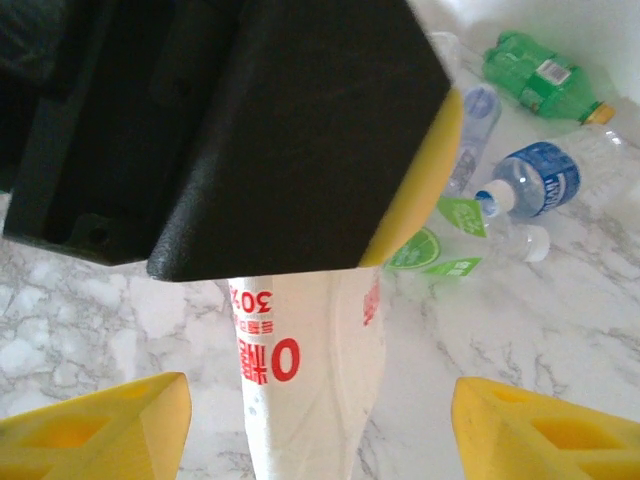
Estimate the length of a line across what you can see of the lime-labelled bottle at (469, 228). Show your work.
Physical span ≈ 6.3 cm
Edges: (465, 275), (473, 200)
Apparent span = √((473 − 465)² + (275 − 200)²) = 75 px
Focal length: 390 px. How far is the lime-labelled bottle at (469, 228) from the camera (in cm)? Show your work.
Distance from the camera = focal length × physical span / apparent span = 390 × 6.3 / 75 = 32.8 cm
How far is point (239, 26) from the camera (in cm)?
6.1
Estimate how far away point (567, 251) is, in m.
0.380
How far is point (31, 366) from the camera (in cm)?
27.7
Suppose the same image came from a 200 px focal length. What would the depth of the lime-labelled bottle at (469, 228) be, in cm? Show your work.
Distance from the camera = focal length × physical span / apparent span = 200 × 6.3 / 75 = 16.8 cm
